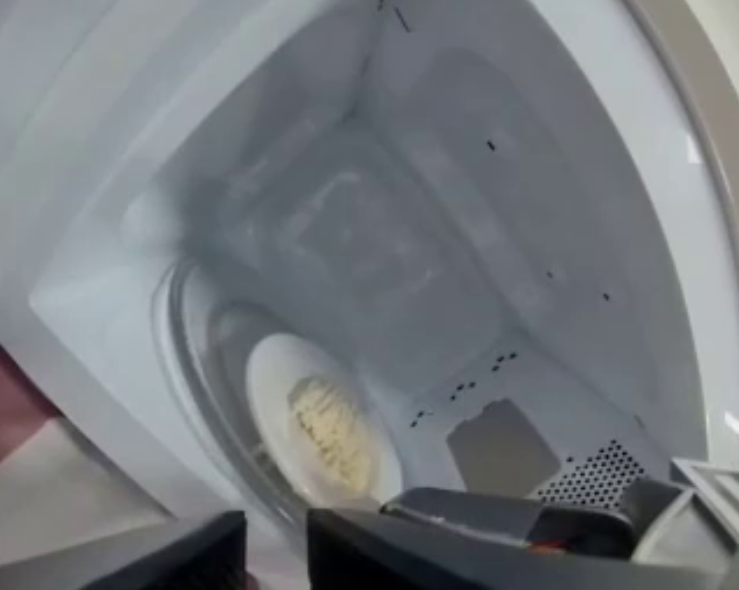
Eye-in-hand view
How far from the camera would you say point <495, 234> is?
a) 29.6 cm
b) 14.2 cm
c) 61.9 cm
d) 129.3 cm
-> a)
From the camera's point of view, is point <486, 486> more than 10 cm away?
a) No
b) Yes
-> b)
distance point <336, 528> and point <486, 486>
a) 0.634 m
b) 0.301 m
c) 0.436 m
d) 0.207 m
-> d)
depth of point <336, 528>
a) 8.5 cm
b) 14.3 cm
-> a)
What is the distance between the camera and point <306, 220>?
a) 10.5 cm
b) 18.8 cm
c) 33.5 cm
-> c)
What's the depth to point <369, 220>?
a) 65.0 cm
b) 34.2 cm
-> b)
